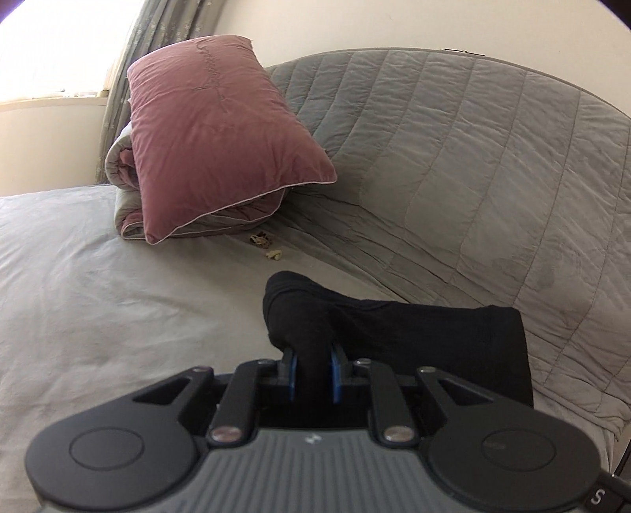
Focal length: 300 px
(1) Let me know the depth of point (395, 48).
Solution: 65.9cm.
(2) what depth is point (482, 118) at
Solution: 51.4cm.
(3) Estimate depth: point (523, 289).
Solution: 44.0cm.
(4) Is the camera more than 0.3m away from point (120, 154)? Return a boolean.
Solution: True
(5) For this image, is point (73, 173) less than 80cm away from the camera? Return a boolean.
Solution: False
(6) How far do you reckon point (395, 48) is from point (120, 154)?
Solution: 82.0cm.
